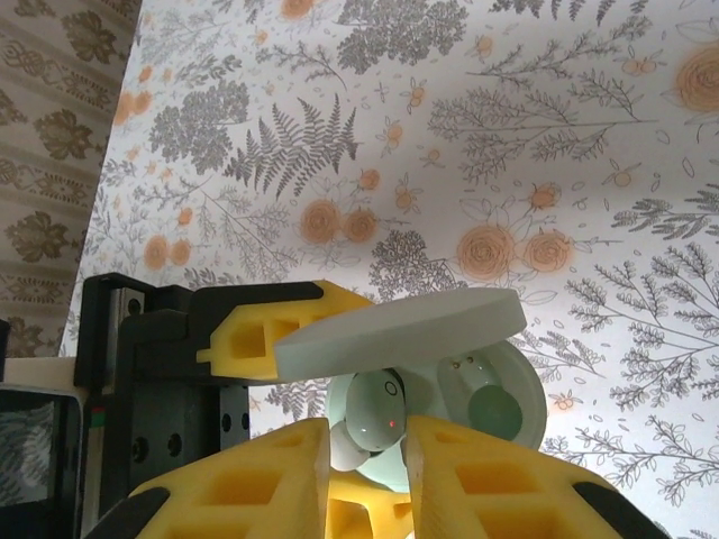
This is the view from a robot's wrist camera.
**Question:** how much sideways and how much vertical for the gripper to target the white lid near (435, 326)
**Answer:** Right: 1.3cm; up: 2.4cm.

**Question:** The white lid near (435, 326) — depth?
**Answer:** ~8.8cm.

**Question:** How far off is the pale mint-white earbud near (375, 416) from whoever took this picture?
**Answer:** ~10.9cm.

